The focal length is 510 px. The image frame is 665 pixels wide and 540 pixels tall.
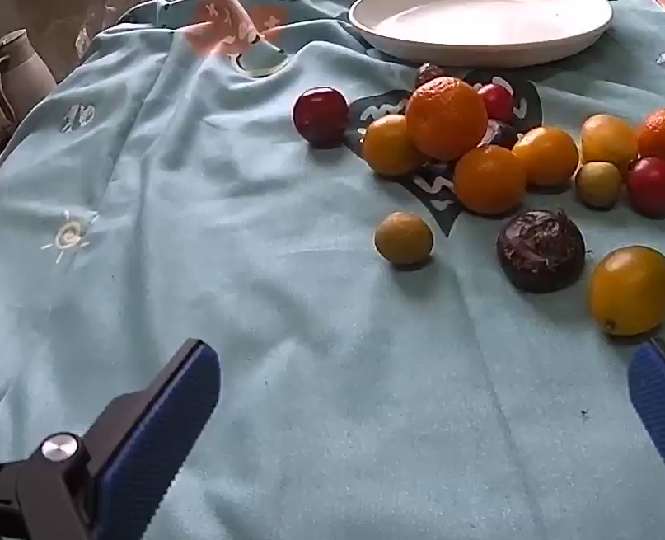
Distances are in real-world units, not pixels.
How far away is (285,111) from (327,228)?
0.471 ft

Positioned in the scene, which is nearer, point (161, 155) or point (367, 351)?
point (367, 351)

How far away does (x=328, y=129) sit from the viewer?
33.5cm

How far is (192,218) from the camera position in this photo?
31.0 centimetres

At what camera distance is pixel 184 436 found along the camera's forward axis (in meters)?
0.099

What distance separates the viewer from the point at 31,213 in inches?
13.45

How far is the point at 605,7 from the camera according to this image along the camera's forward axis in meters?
0.381

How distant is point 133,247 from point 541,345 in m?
0.238

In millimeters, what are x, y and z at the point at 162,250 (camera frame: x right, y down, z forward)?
(-102, -9, 291)

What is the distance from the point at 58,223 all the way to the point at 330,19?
353mm

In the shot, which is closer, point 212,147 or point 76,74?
point 212,147

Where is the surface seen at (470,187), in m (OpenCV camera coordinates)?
(0.072, -0.043, 0.254)

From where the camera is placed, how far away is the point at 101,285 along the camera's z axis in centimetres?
28.4

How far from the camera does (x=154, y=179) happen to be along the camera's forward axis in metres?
0.336

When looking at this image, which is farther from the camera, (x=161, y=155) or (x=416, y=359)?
(x=161, y=155)

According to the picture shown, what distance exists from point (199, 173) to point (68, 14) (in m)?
1.272

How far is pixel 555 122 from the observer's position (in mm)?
314
